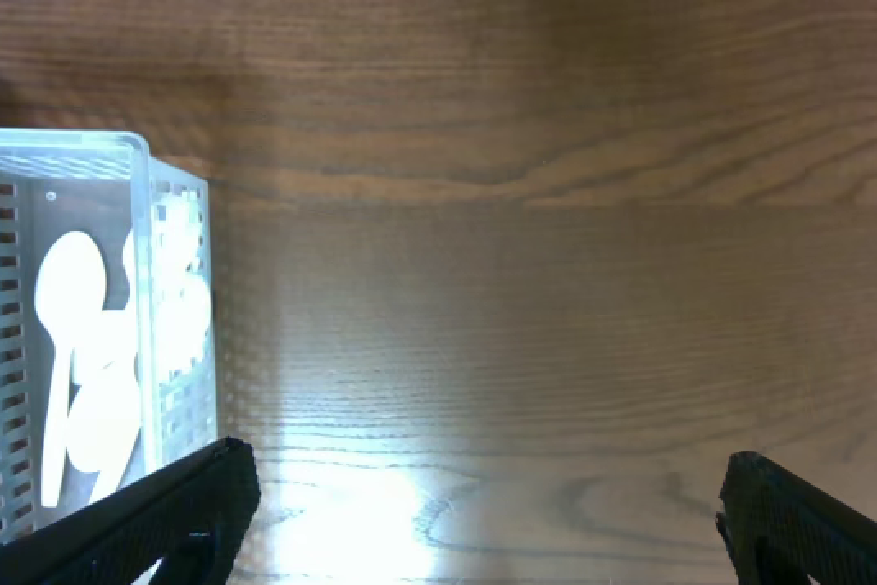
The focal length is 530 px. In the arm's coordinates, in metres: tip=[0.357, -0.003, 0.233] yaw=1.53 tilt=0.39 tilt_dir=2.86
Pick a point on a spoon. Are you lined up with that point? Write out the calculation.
Spoon: pixel (72, 281)
Where the gripper would land: (450, 326)
Offset right in the image: about -0.223 m
Offset up in the image: about 0.030 m
Image right, in the arm's axes = (cos(yaw), sin(yaw)) = (cos(1.53), sin(1.53)) = (0.041, 0.999)
Image up, in the arm's axes = (-sin(yaw), cos(yaw)) = (-0.999, 0.041)
Move = offset right * image right + offset up * image up = -0.223 * (0.041, 0.999) + 0.030 * (-0.999, 0.041) = (-0.039, -0.222) m
Target = tip + move = (0.357, -0.003) + (-0.039, -0.222) = (0.318, -0.225) m
Length of the move = sqrt((-0.039)^2 + (-0.222)^2) = 0.225 m
Lined up (within 0.02 m)? 0.225 >= 0.02, so no
